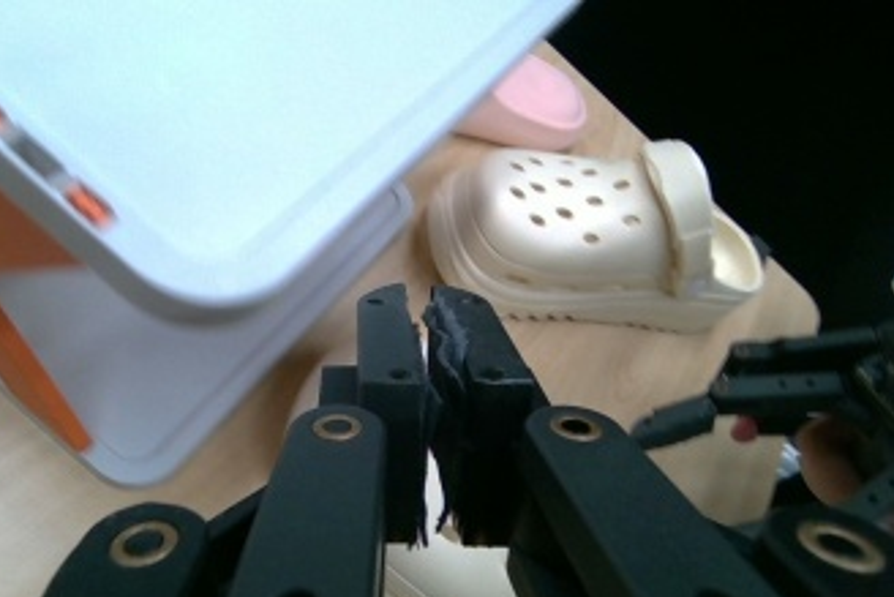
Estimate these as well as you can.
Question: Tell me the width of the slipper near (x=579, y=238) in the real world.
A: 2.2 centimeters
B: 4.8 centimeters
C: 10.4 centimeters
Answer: C

